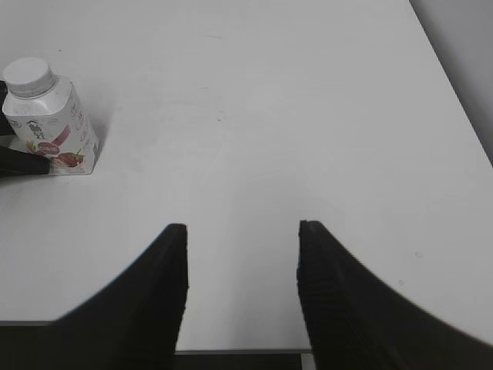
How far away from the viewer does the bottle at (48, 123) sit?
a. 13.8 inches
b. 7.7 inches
a. 13.8 inches
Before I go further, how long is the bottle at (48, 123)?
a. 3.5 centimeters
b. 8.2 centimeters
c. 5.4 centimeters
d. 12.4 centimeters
d. 12.4 centimeters
